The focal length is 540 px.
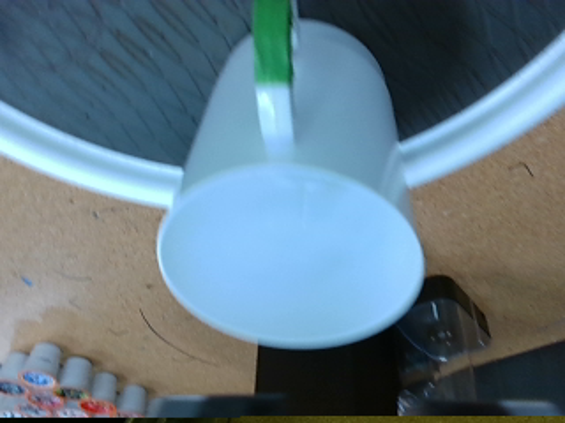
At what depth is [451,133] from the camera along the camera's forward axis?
0.209m

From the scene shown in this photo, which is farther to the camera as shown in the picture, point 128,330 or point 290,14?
point 128,330

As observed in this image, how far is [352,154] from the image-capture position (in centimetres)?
13.3

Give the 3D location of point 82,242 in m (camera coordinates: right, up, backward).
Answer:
(-0.215, -0.032, -0.559)

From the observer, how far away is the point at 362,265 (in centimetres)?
16.4

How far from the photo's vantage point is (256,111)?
0.476ft

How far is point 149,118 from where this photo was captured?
21.7 cm

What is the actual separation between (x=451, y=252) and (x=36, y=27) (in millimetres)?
449

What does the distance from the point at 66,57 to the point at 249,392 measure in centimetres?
68.4

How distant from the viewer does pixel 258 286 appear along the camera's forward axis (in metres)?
0.170

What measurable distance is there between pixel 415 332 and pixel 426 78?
440mm

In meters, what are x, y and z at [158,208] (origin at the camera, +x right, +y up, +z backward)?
(-0.127, 0.002, -0.516)

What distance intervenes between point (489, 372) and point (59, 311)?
0.546 meters

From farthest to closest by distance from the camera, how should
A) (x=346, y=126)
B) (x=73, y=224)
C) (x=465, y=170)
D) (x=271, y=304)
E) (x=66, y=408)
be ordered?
(x=66, y=408), (x=73, y=224), (x=465, y=170), (x=271, y=304), (x=346, y=126)

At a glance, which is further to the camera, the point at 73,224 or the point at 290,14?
the point at 73,224

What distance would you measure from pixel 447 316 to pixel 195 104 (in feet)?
1.424

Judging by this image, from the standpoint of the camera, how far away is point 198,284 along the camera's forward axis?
6.35 inches

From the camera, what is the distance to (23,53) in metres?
0.199

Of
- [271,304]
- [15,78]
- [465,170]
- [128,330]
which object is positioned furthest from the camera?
[128,330]

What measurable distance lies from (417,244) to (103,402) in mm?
724

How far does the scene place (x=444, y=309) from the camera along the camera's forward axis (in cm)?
56.0

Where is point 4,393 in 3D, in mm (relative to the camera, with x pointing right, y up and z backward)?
(-392, -251, -743)

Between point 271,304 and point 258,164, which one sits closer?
point 258,164
